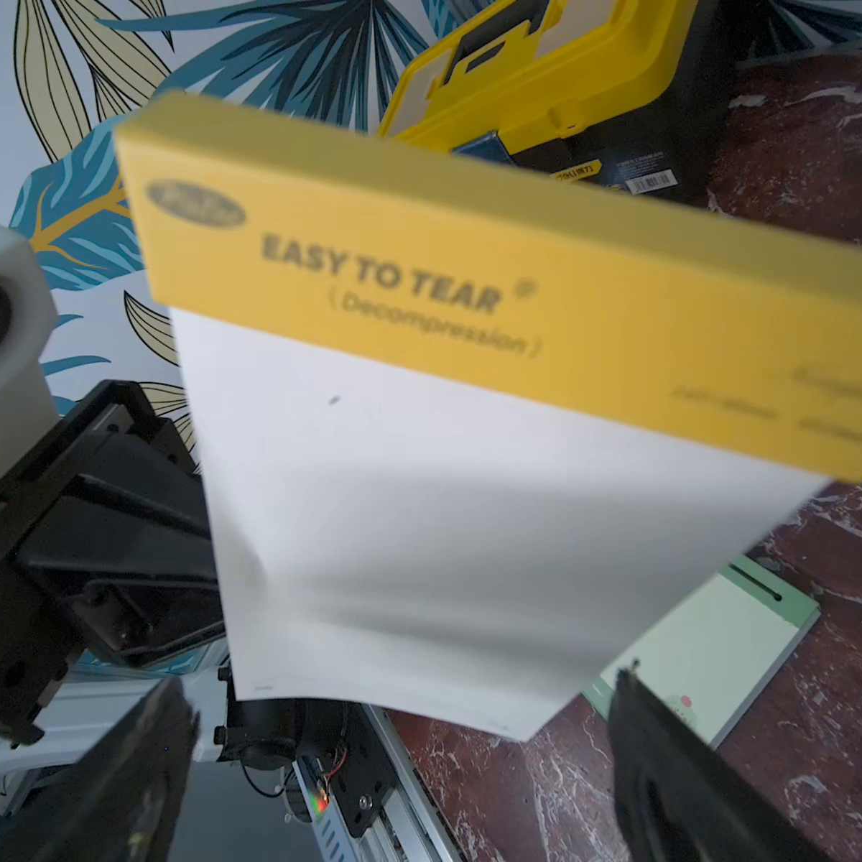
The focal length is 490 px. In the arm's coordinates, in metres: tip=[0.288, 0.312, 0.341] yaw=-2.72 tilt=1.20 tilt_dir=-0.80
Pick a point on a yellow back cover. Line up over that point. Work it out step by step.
Yellow back cover: at (791, 348)
Going straight down, the gripper lands at: (537, 724)
Offset right in the picture ≈ 0.077 m
Offset up in the picture ≈ 0.022 m
Picture right, in the arm's axes = (cos(yaw), sin(yaw)) = (cos(-2.72), sin(-2.72)) = (-0.912, -0.409)
Picture up, in the arm's axes = (-sin(yaw), cos(yaw)) = (0.409, -0.912)
Move = offset right * picture right + offset up * picture up = 0.077 * (-0.912, -0.409) + 0.022 * (0.409, -0.912) = (-0.061, -0.052) m
New position = tip + move = (0.288, 0.312) + (-0.061, -0.052) = (0.227, 0.260) m
Distance to move = sqrt((-0.061)^2 + (-0.052)^2) = 0.080 m
Lined up before the move (within 0.02 m)? 0.080 >= 0.02, so no
